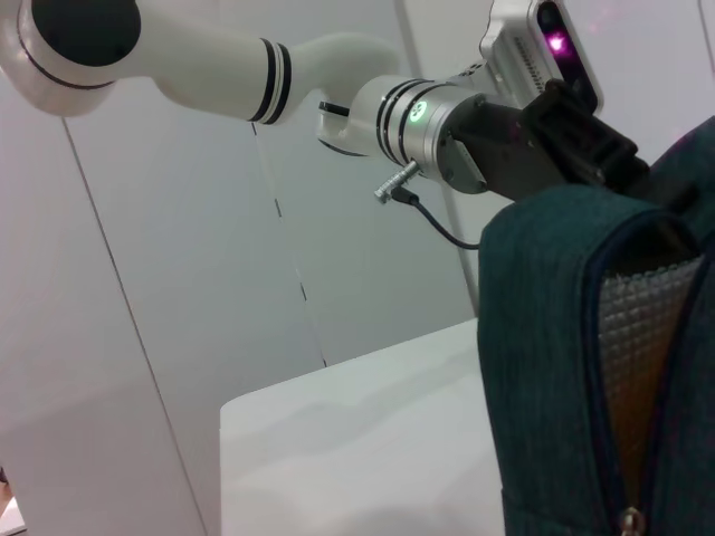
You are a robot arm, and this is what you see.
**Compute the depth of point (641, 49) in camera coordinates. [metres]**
0.7

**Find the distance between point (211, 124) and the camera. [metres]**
1.4

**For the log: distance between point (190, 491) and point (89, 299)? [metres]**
0.4

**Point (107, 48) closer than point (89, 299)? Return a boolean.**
True

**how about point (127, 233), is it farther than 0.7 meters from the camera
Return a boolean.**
True

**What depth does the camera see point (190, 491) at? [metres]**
1.4

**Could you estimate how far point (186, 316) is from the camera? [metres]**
1.4

